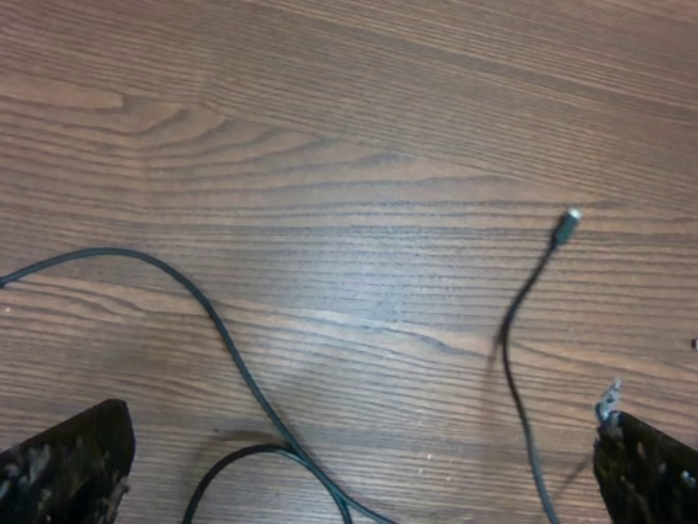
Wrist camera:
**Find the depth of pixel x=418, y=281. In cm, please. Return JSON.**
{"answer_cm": 32.7}

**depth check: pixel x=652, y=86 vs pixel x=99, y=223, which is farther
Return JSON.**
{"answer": "pixel x=652, y=86"}

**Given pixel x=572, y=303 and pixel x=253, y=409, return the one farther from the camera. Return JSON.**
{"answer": "pixel x=572, y=303"}

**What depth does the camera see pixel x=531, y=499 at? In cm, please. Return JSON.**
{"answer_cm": 31.6}

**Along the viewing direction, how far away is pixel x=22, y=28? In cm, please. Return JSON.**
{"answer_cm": 31.2}

